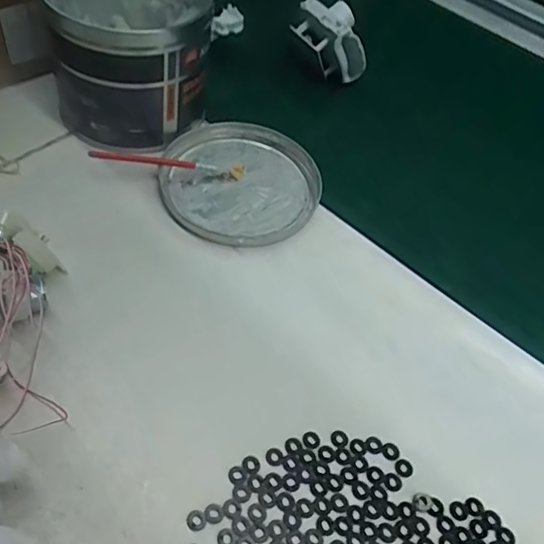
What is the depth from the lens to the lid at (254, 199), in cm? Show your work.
Opposite edges: (158, 184), (322, 184)
Actual size across the line of sight ≈ 13.6 cm
Size in pixels = 322 - 158 = 164 px
Focal length ≈ 510 px
Depth = focal length * actual size / size in pixels = 510 * 13.6 / 164 = 42.3 cm
